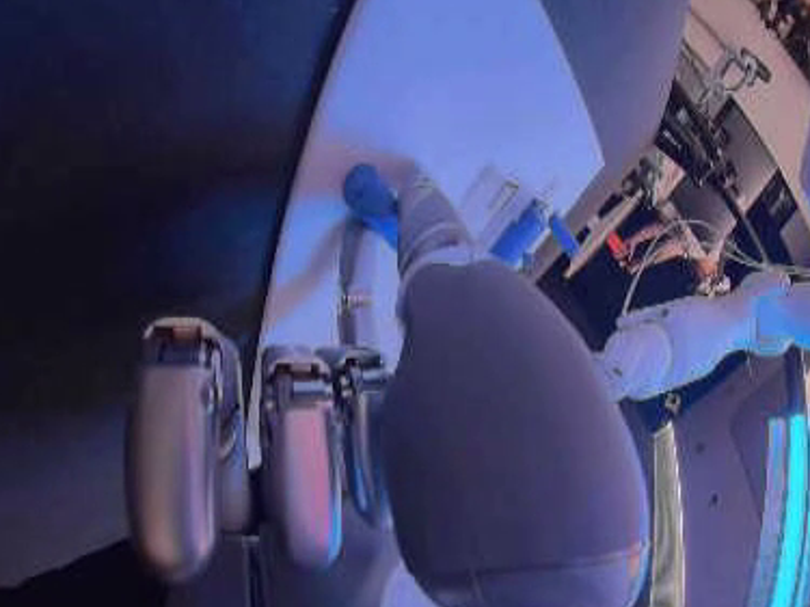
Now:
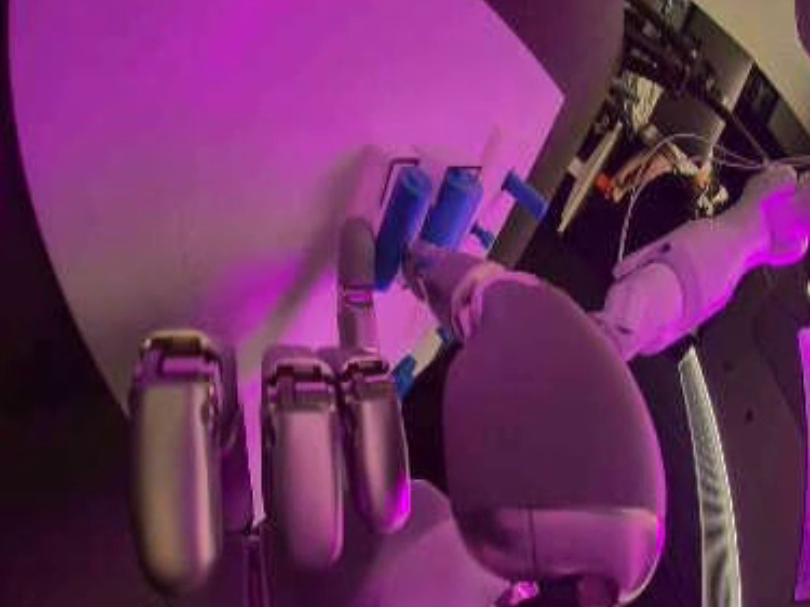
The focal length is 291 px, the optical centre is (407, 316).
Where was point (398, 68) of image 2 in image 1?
[526, 111]
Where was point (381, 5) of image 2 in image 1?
[534, 70]
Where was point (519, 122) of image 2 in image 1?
[572, 170]
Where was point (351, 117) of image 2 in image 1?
[493, 133]
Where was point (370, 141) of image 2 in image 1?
[495, 153]
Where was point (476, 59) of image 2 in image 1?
[564, 119]
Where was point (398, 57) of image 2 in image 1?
[529, 105]
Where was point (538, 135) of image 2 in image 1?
[580, 184]
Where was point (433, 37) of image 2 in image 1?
[549, 98]
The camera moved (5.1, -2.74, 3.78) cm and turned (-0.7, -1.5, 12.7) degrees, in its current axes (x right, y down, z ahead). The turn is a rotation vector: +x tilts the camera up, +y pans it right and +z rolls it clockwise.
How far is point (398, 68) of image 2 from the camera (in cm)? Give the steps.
In image 1: (526, 111)
Lens distortion: too large to triangulate
Depth by eye ≈ 9.7 cm
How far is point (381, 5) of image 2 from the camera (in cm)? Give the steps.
In image 1: (534, 70)
Lens distortion: too large to triangulate
Depth by eye ≈ 7.5 cm
